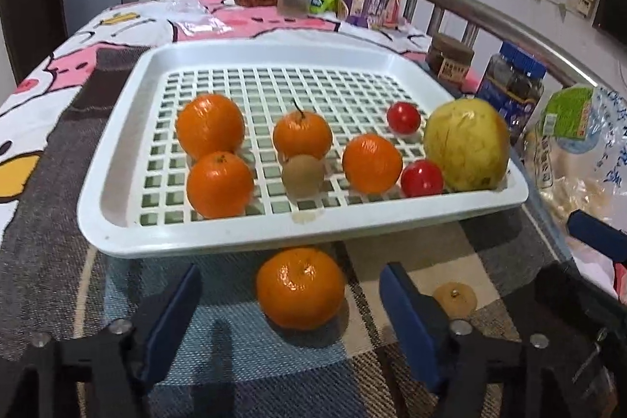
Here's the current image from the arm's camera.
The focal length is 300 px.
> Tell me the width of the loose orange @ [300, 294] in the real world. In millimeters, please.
40 millimeters
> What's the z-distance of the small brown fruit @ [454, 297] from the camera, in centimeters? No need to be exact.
13 centimeters
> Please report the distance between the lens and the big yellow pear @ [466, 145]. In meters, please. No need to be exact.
0.17 meters
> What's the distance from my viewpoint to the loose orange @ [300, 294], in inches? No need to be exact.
5 inches
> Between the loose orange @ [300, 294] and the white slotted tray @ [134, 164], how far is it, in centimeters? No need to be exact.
14 centimeters
